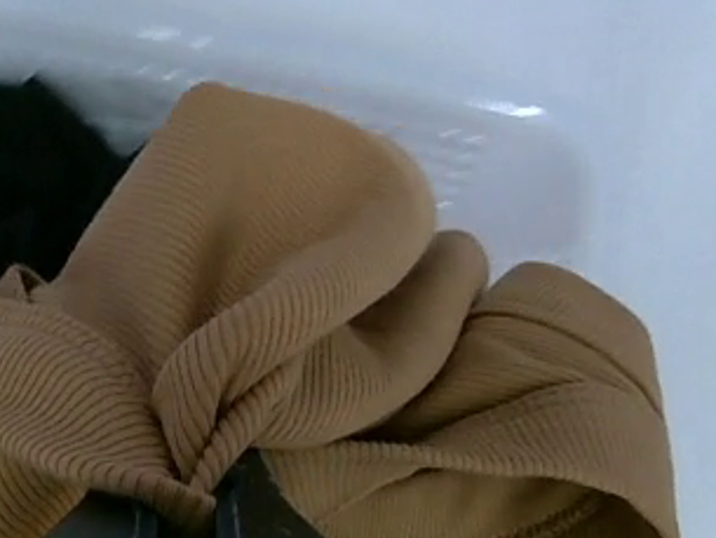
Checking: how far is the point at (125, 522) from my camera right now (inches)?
It's about 4 in away.
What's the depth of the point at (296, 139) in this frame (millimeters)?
160 mm, roughly.
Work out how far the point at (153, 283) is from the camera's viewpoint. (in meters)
0.14 m from the camera.
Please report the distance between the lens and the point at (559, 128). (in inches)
14 in, roughly.
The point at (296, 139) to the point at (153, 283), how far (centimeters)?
~4 cm
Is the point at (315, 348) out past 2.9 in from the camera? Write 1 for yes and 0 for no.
1
